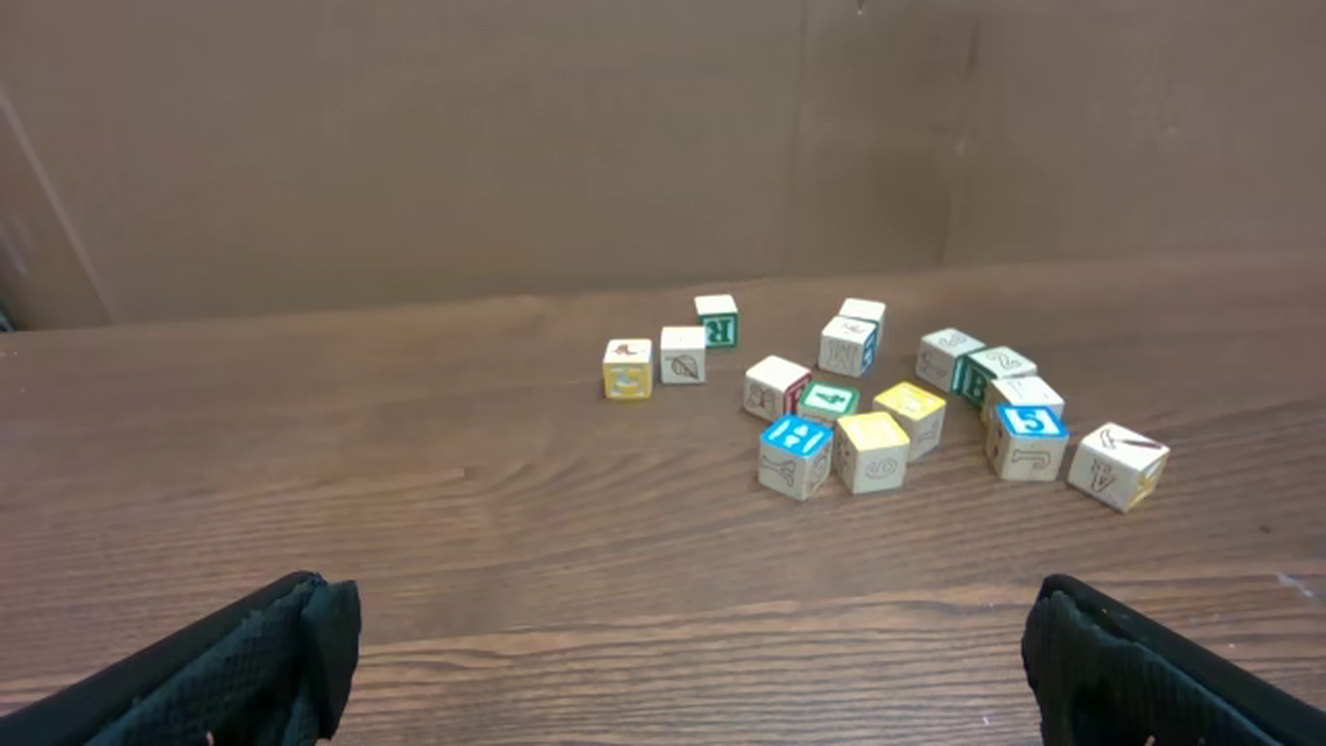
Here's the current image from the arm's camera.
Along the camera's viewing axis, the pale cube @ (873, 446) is 35.2 cm out.
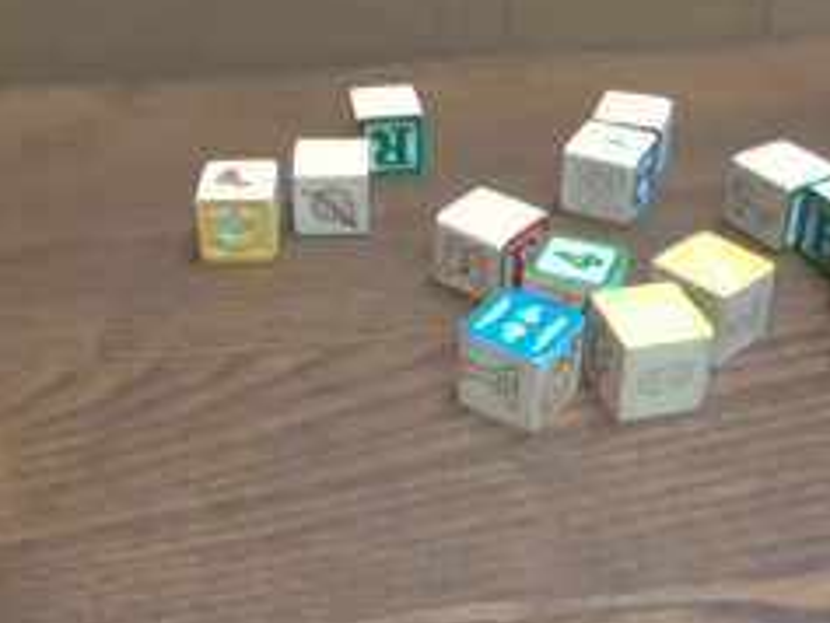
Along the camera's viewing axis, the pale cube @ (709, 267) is 38.7 cm out.
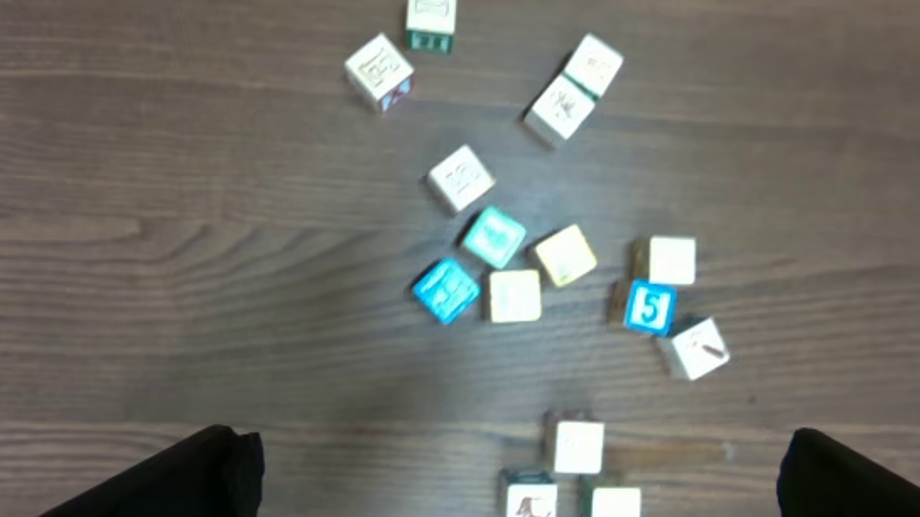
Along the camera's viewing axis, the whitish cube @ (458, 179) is 33.3 cm out.
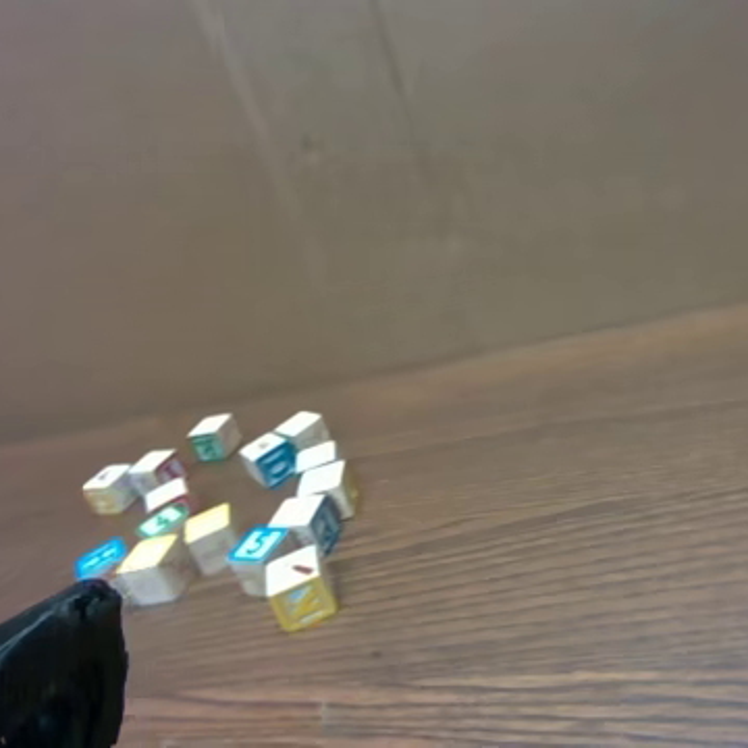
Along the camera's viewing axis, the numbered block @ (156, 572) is 43.1 cm out.
